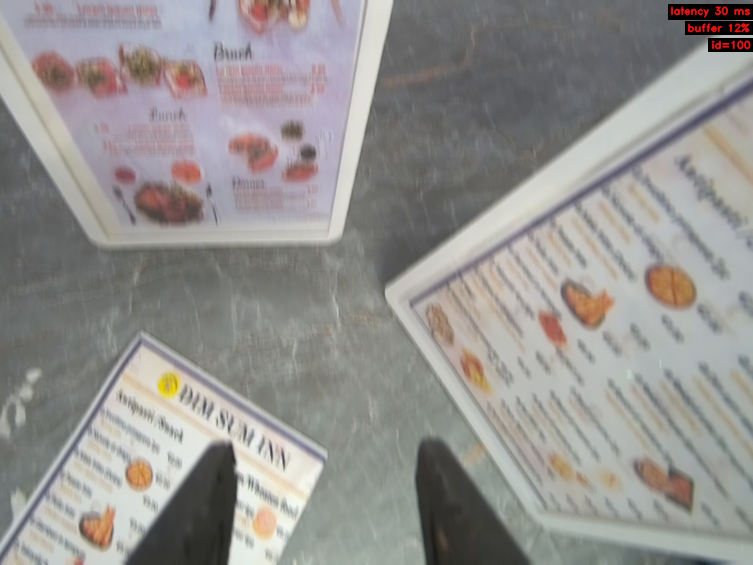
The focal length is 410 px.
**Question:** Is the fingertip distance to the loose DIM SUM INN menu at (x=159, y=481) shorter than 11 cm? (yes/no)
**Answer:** no

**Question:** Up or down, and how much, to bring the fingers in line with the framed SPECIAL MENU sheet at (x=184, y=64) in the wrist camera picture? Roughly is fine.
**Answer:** 7 cm up in the wrist view.

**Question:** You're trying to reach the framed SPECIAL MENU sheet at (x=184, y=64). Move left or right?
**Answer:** Confirmed: left.

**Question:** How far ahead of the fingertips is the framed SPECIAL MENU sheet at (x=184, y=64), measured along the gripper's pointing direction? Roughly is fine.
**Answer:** Looks like 13 cm.

